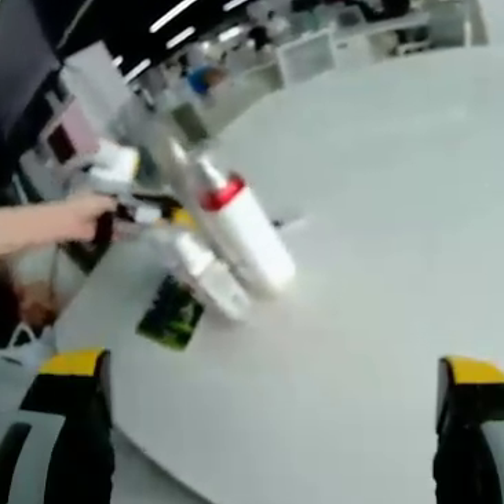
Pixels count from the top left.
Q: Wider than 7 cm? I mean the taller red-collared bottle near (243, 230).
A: no
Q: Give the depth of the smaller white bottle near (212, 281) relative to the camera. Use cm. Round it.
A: Its depth is about 25 cm.
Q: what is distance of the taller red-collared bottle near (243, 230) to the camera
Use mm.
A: It's 245 mm away.
